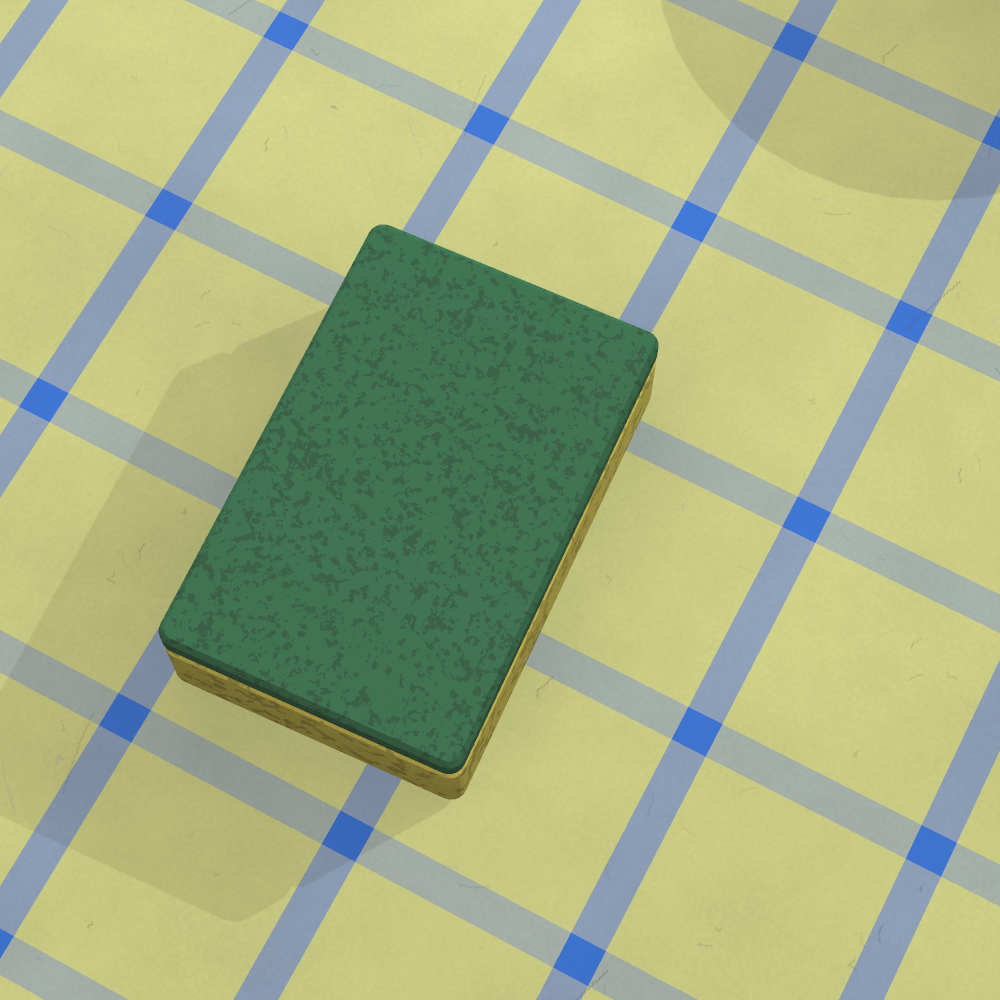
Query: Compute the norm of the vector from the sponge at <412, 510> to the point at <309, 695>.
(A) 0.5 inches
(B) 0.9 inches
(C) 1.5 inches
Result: (C)
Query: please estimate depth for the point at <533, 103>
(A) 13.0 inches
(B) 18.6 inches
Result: (B)
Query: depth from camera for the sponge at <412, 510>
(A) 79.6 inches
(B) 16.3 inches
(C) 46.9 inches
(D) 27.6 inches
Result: (B)
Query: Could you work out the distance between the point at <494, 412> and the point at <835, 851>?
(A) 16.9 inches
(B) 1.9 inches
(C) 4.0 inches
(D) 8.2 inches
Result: (C)
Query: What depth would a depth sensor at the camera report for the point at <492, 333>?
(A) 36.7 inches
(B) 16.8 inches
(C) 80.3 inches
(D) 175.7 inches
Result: (B)
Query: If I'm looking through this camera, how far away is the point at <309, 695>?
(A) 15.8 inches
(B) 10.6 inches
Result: (A)
